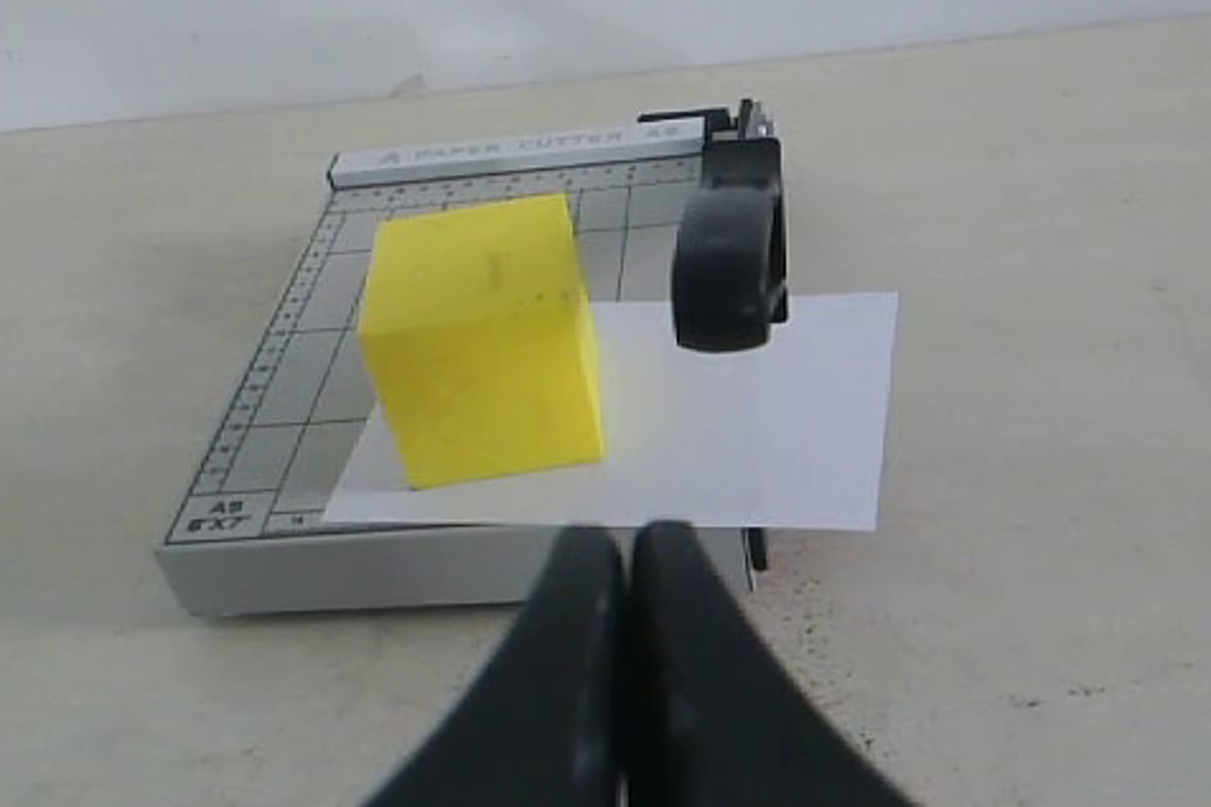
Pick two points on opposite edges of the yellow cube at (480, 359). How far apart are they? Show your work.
Actual size ≈ 8.3 cm
Edge pixels: (457, 209), (499, 475)
Apparent size = √((499 - 457)² + (475 - 209)²) = 269 px
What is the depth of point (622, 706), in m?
0.098
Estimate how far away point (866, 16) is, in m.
0.639
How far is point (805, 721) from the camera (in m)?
0.083
